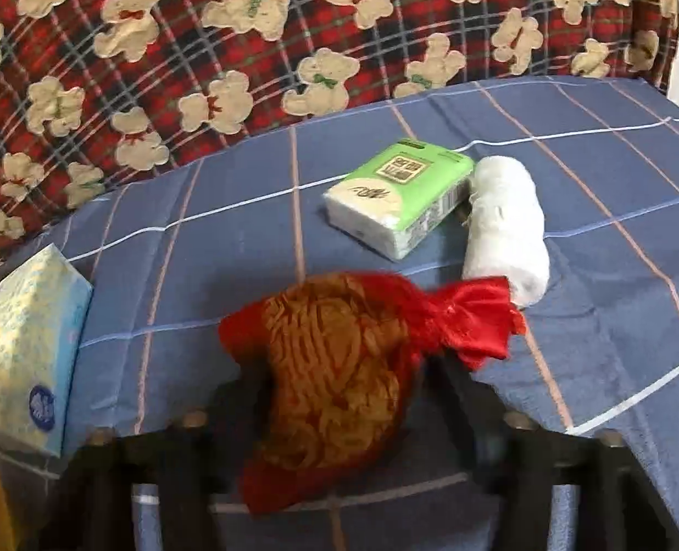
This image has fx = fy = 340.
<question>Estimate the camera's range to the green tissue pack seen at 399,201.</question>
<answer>The estimated depth of the green tissue pack seen at 399,201 from the camera is 15.1 centimeters.</answer>
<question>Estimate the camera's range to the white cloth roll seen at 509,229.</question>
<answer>The estimated depth of the white cloth roll seen at 509,229 from the camera is 12.6 centimeters.</answer>
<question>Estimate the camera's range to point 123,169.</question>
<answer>The estimated depth of point 123,169 from the camera is 28.8 centimeters.</answer>
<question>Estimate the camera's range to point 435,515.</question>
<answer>The estimated depth of point 435,515 from the camera is 9.1 centimeters.</answer>
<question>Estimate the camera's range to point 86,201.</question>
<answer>The estimated depth of point 86,201 from the camera is 29.9 centimeters.</answer>
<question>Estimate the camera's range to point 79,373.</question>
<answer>The estimated depth of point 79,373 from the camera is 16.2 centimeters.</answer>
